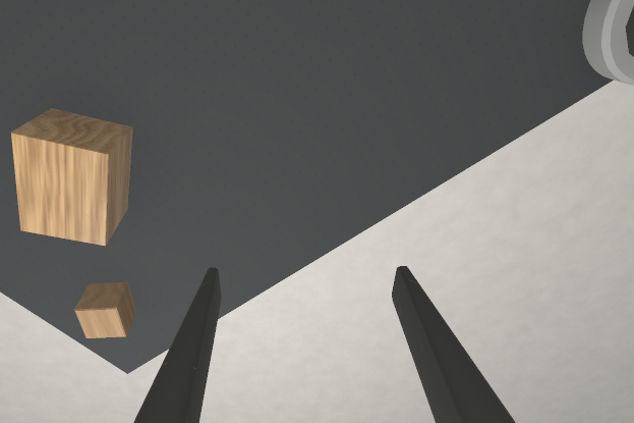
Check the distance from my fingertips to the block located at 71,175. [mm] 171 mm
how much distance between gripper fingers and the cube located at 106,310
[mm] 233 mm
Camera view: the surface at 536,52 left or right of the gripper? right
